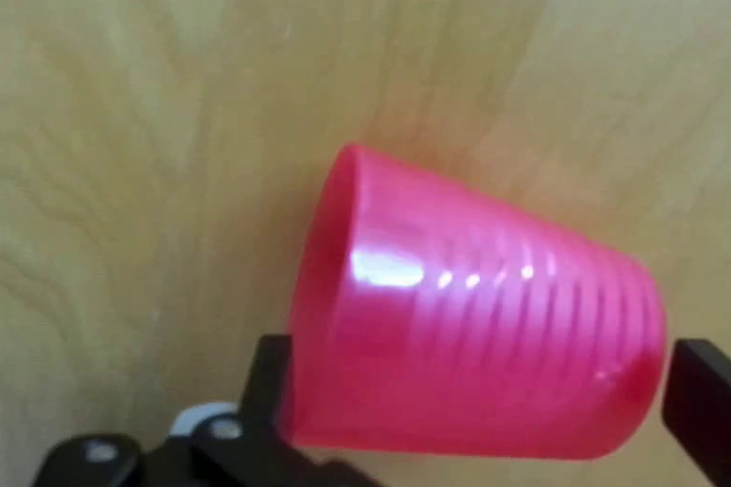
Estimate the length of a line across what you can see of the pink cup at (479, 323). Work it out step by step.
Actual size ~ 6.3 cm
Edge pixels: (461, 455), (497, 201)
Size in the image = sqrt((497 - 461)**2 + (455 - 201)**2) = 257 px
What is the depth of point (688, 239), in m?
0.202
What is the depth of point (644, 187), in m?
0.196
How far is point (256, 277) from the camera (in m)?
0.225
